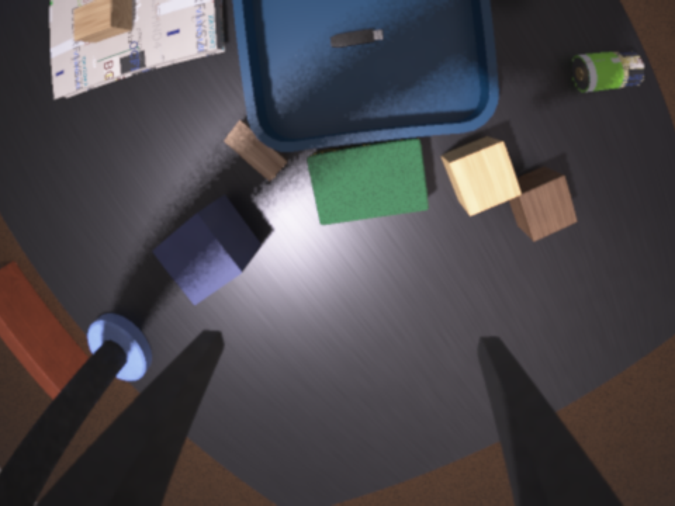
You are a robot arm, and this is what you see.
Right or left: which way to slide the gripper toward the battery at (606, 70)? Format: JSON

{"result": "right"}

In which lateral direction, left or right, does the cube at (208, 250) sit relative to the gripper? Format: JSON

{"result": "left"}

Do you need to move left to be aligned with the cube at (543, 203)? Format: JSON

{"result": false}

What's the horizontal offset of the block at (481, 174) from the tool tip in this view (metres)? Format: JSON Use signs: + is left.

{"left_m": -0.088}

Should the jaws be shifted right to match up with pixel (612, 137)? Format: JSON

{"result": true}

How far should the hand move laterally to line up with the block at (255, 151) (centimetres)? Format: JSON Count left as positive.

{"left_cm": 9.5}

